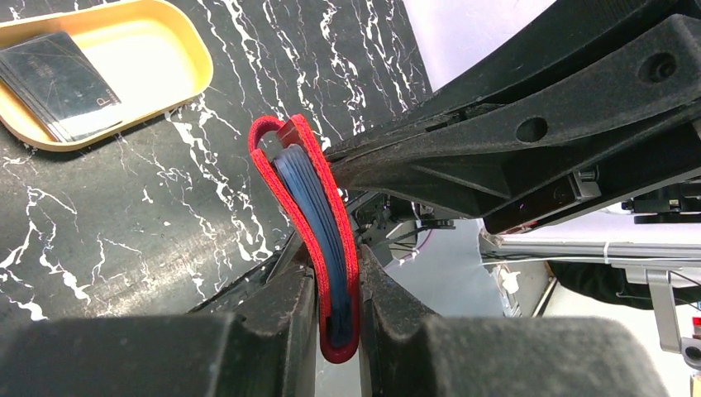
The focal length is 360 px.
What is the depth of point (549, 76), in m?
0.114
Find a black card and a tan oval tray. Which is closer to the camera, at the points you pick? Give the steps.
Black card: at (52, 69), depth ≈ 30.3 cm
Tan oval tray: at (137, 37), depth ≈ 37.1 cm
Compare the depths: 30.3 < 37.1
Closer: black card
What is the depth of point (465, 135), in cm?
12.3
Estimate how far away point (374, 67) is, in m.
0.636
